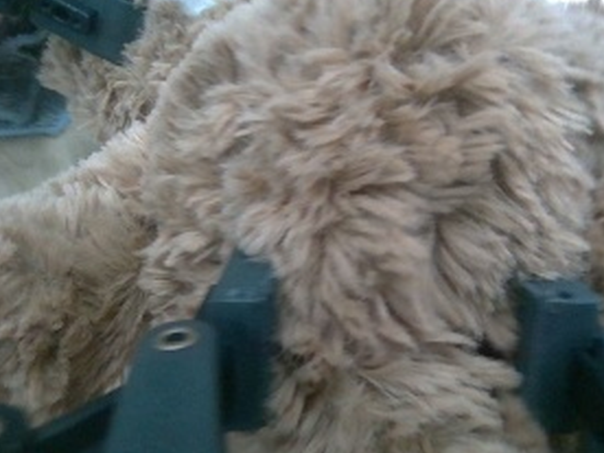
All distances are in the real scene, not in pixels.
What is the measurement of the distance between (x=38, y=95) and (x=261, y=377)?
0.942ft

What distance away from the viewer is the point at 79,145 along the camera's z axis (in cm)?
28.8

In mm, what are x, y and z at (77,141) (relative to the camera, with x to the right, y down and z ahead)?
(-131, -50, 291)

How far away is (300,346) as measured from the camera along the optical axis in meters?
0.079

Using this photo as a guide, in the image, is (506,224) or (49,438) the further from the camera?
(506,224)

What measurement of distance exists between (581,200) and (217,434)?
0.073 meters

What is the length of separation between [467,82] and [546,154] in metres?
0.019

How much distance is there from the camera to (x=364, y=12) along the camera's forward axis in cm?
9.9

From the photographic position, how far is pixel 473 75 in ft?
0.281

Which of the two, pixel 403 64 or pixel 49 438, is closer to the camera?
pixel 49 438

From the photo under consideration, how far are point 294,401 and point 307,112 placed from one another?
0.172 ft

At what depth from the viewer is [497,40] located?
0.292ft

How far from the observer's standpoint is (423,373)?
7.5 cm

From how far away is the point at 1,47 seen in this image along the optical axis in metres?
0.282

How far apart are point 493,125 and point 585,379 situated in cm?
4.4

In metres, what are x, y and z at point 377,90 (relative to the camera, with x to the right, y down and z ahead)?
(0.015, -0.026, 0.090)

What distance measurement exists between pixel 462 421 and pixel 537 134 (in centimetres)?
5.1

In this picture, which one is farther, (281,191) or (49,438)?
(281,191)

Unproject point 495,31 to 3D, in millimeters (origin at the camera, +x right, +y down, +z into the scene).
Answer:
(38, -38, 90)

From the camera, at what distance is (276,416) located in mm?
77

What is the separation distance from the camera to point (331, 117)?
0.299ft
